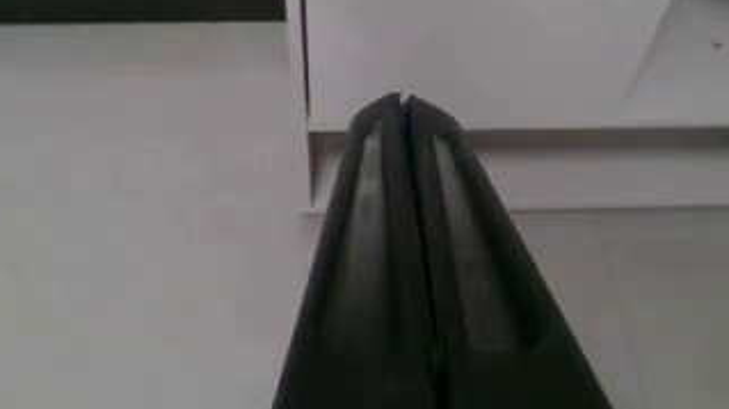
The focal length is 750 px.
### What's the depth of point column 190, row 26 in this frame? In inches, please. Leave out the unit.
34.0

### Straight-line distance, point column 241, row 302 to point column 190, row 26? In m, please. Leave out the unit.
0.358

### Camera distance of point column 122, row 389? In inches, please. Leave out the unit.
25.5

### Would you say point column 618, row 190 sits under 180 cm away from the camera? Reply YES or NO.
YES.

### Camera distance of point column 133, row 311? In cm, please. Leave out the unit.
68.6

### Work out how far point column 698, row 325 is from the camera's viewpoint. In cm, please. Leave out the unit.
71.8

